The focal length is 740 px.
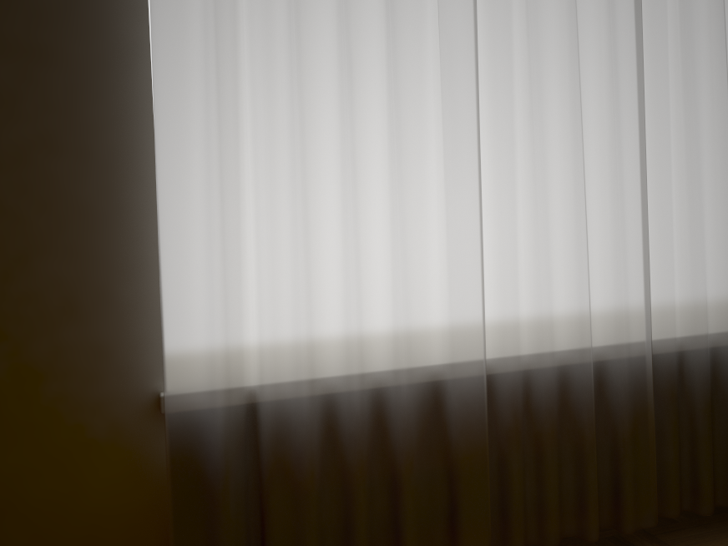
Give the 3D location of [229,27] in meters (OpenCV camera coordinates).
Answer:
(-0.28, -0.51, 1.48)

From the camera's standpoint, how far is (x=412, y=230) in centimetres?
163

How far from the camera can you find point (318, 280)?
1585mm

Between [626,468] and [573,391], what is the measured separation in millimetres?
228

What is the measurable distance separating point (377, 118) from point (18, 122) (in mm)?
737

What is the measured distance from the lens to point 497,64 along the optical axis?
1.66 metres

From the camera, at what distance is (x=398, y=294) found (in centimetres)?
160

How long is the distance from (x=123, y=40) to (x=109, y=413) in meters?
0.77

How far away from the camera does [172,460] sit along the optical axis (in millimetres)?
1515

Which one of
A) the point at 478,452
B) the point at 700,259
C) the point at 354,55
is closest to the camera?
the point at 354,55

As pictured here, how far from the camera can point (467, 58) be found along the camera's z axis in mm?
1623

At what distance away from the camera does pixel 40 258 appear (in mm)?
1484

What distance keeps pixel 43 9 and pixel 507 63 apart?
1000 mm

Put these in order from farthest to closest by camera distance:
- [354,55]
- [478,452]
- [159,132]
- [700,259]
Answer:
[700,259], [478,452], [354,55], [159,132]

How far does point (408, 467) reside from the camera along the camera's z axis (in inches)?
64.2

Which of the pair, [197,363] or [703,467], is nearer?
[197,363]

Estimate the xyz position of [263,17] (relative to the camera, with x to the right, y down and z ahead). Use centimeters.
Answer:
(-21, -53, 149)

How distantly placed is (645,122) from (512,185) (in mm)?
427

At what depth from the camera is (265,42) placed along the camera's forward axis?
4.91 feet

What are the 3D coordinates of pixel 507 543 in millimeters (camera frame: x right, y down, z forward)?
(332, 625, 1761)

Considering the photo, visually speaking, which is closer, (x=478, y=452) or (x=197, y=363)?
(x=197, y=363)

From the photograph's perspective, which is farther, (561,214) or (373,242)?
(561,214)

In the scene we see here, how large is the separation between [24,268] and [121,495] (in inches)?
20.0
